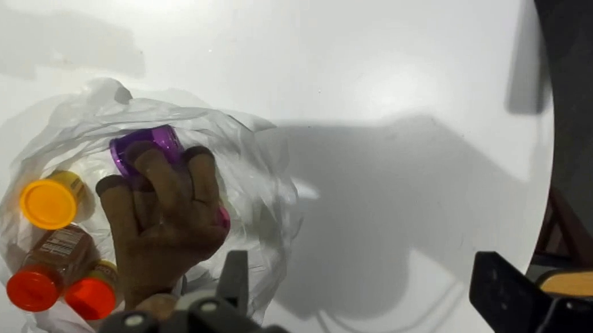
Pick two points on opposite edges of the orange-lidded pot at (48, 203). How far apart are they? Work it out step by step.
Physical size ~ 5.0 cm
Edge pixels: (43, 178), (66, 225)
Size in pixels = sqrt((66 - 43)**2 + (225 - 178)**2) = 52 px
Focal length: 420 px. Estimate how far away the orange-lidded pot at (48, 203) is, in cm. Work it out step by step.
Depth = focal length * physical size / size in pixels = 420 * 5.0 / 52 = 40.4 cm
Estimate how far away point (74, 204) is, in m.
0.41
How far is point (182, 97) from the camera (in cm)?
43.7
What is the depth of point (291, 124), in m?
0.46
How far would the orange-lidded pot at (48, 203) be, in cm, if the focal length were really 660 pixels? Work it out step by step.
Depth = focal length * physical size / size in pixels = 660 * 5.0 / 52 = 63.5 cm
